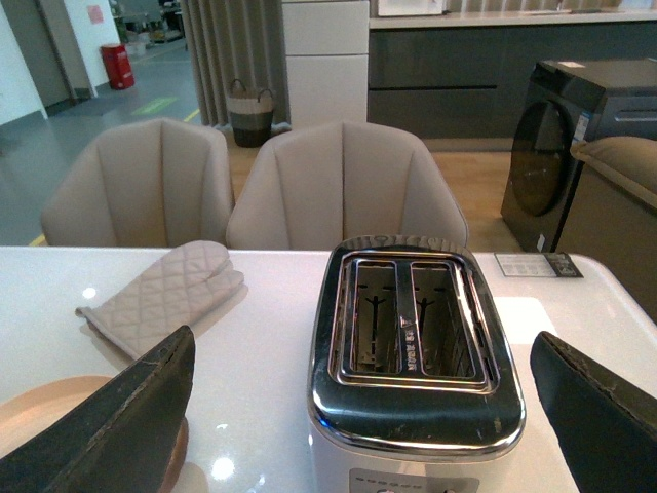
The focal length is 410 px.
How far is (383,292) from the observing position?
0.430 meters

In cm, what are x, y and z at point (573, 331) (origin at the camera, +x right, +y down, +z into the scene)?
(35.7, 11.7, 59.2)

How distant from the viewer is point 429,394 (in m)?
0.275

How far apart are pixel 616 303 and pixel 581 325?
0.093 metres

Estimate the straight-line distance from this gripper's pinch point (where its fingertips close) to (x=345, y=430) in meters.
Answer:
0.185

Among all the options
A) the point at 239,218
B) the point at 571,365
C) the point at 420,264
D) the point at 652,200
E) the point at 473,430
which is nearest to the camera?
the point at 571,365

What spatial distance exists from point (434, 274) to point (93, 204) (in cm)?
87.9

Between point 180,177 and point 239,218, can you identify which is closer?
point 239,218

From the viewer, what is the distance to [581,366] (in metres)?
0.084

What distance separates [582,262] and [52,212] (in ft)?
3.625

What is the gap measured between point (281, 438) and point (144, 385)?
1.386ft

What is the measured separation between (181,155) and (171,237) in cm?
20.9

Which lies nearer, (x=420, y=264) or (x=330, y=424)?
(x=330, y=424)

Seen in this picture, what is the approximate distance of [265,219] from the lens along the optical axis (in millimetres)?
862

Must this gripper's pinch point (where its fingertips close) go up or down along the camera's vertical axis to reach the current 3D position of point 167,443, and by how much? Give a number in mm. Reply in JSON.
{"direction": "down", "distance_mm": 18}

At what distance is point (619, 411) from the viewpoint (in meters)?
0.073

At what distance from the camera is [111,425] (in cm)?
6.7

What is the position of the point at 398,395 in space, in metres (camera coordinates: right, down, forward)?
(0.047, 0.098, 0.275)

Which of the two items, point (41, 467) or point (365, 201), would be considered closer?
point (41, 467)

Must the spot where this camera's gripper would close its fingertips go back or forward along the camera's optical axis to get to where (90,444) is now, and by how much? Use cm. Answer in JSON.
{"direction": "back", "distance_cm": 3.7}

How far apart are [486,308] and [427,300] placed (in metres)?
0.086

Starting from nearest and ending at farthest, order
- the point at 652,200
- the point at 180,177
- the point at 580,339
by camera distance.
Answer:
the point at 580,339 → the point at 180,177 → the point at 652,200

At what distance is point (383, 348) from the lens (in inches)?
18.28

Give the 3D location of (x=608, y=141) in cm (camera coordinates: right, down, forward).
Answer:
(100.6, -39.5, 145.6)

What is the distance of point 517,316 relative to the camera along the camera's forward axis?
61.9 cm

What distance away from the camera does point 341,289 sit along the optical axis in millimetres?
379

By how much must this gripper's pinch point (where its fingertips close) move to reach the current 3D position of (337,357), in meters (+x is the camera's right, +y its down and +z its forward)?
(-0.001, 0.058, 0.207)
